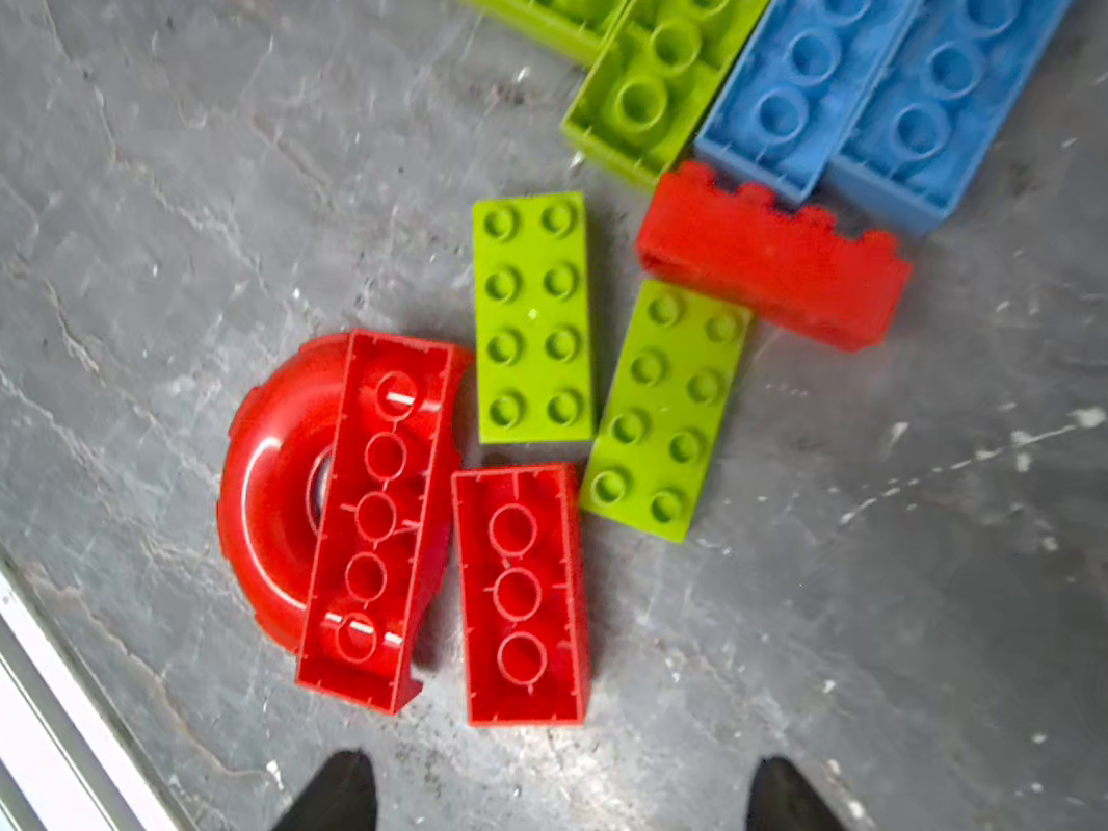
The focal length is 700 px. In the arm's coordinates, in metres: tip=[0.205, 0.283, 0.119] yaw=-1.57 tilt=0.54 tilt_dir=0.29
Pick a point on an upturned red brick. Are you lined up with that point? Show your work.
Upturned red brick: pixel (523, 594)
Where the gripper would land: (617, 591)
Offset right in the picture ≈ -0.024 m
Offset up in the picture ≈ 0.002 m
Picture right, in the arm's axes = (cos(yaw), sin(yaw)) = (cos(-1.57), sin(-1.57)) = (0.001, -1.000)
Picture up, in the arm's axes = (-sin(yaw), cos(yaw)) = (1.000, 0.001)
Move = offset right × picture right + offset up × picture up = -0.024 × (0.001, -1.000) + 0.002 × (1.000, 0.001) = (0.002, 0.024) m
New position = tip + move = (0.205, 0.283) + (0.002, 0.024) = (0.207, 0.307) m
Length of the move = √(0.002² + 0.024²) = 0.024 m
Lined up (within 0.02 m)? 0.024 ≥ 0.02, so no
